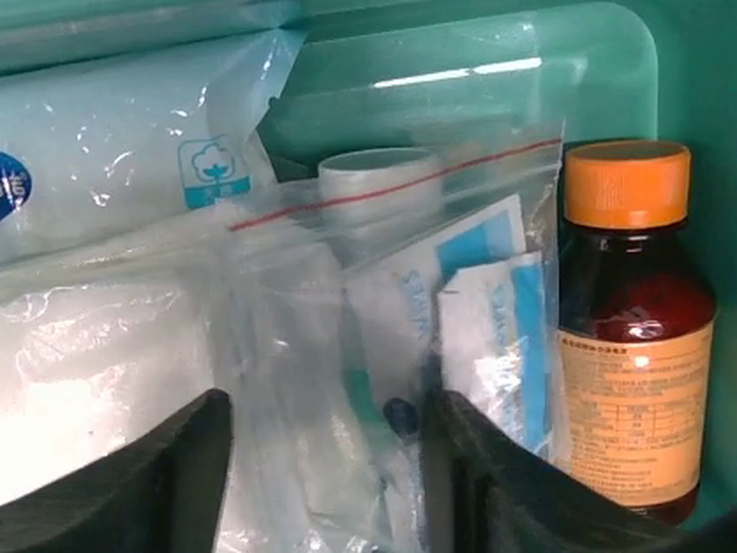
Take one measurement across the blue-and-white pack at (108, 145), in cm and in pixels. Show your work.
True size ≈ 3.3 cm
Endpoints: (94, 61), (123, 231)
Apparent size = √((123 - 94)² + (231 - 61)²) = 172 px
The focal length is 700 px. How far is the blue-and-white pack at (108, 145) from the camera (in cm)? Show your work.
Distance = focal length · true size / apparent size = 700 · 3.3 / 172 = 13.4 cm
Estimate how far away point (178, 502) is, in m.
0.101
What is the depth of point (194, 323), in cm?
14.6
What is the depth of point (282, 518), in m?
0.159
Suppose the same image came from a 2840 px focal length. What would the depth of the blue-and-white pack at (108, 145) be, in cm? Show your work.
Distance = focal length · true size / apparent size = 2840 · 3.3 / 172 = 54.5 cm
